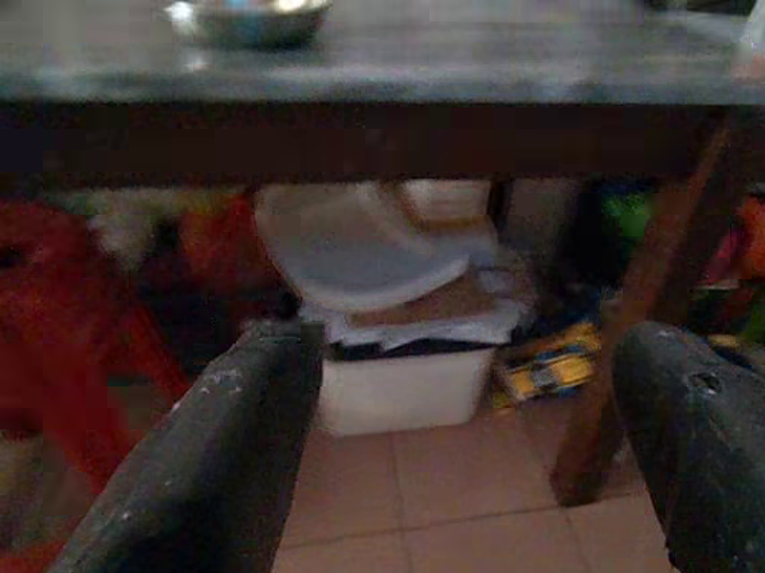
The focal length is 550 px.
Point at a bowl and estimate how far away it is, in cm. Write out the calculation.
Pixel: (219, 23)
Opposite edges: (172, 24), (320, 24)
Span in the image = 320 - 172 = 148 px
Real span ≈ 10.2 cm
Distance from the camera = focal length * real span / span in the image = 550 * 10.2 / 148 = 37.9 cm
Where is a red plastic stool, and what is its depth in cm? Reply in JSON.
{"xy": [67, 302], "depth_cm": 56.9}
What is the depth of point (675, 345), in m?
0.09
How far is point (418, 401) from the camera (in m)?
0.94
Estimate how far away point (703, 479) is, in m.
0.07
